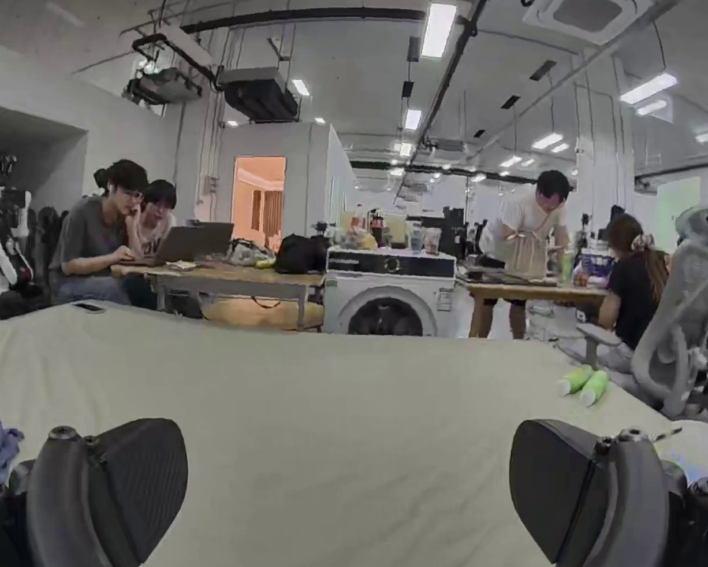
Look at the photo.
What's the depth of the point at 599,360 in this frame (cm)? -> 104.1
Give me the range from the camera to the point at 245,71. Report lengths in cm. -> 453.0
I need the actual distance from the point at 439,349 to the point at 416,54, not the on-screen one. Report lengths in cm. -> 762.6
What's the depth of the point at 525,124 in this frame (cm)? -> 732.2
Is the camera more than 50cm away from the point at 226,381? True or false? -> True
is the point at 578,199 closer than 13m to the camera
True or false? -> True
